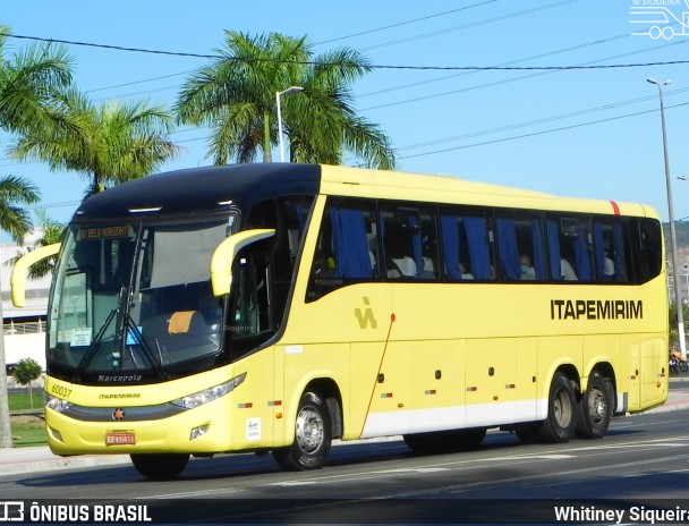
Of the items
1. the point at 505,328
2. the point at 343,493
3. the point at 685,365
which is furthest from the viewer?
the point at 685,365

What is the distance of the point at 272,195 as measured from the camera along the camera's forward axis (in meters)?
19.1

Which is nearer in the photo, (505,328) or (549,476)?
(549,476)

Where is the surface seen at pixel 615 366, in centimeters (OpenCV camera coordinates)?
(464, 177, 2617)

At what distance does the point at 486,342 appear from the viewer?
23038mm

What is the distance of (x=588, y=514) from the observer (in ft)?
42.4

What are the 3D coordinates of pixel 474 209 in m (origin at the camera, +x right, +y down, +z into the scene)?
(1.96, -0.81, 23.06)

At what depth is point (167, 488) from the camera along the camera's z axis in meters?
17.7

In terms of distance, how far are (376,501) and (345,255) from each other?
20.0 feet

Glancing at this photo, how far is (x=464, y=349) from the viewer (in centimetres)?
2258

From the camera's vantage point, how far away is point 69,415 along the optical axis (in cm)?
1858

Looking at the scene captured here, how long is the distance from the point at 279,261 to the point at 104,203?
7.91 ft

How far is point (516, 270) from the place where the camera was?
935 inches

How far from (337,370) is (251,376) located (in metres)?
1.88

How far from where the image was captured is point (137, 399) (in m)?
18.1

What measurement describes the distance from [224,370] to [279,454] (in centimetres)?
171

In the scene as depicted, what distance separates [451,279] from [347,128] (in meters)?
21.7

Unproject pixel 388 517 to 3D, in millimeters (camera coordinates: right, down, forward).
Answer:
(373, 2177, 13093)

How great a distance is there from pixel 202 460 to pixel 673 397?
69.3ft

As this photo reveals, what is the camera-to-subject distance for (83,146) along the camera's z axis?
35202 millimetres

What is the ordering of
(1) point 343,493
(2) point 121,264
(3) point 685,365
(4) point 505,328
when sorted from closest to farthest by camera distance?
(1) point 343,493
(2) point 121,264
(4) point 505,328
(3) point 685,365

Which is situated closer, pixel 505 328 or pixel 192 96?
pixel 505 328

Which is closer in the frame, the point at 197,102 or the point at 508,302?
the point at 508,302
